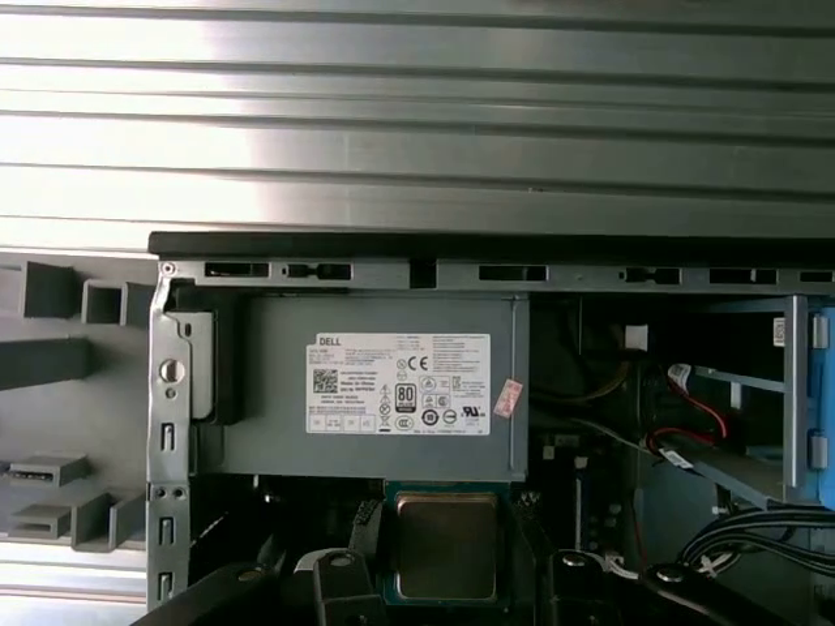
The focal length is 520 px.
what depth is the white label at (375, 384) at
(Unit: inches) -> about 8.6 inches
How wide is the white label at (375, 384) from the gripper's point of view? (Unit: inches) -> about 1.6 inches
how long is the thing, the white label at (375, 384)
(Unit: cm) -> about 7.7 centimeters
